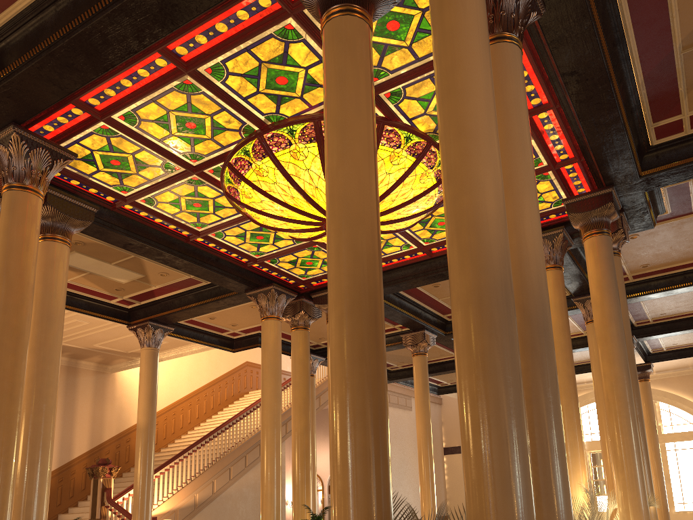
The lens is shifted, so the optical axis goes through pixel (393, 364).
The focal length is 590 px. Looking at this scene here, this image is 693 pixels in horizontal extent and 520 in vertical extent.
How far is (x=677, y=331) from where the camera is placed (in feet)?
49.5

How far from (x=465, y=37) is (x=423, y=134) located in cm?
324

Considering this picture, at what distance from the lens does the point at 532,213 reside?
4029mm

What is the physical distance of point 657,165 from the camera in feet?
24.1

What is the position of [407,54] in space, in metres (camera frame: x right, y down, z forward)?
(0.10, -2.92, 5.53)

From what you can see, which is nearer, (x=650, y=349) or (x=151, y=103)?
(x=151, y=103)

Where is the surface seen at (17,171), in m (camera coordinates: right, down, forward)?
(-3.77, -1.92, 5.86)

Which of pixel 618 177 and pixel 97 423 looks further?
pixel 97 423

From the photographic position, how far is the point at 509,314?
3125 mm

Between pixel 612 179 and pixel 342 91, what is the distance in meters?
4.76

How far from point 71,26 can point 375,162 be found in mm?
2945

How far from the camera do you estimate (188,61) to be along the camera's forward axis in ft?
17.9

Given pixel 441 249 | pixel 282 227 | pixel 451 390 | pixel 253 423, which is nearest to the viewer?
pixel 282 227

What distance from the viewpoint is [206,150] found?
6.81 meters

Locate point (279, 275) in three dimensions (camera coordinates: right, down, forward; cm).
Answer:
(-206, -161, 1060)

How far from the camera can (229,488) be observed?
589 inches

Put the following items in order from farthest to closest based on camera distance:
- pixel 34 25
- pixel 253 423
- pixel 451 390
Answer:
pixel 451 390
pixel 253 423
pixel 34 25

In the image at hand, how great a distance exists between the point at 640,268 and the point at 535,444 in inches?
353

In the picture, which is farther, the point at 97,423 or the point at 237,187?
the point at 97,423

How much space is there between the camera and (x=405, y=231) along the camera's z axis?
9163mm

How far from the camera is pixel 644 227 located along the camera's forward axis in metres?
8.87

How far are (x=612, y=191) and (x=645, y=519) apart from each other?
411 centimetres

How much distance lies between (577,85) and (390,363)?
12.7 m
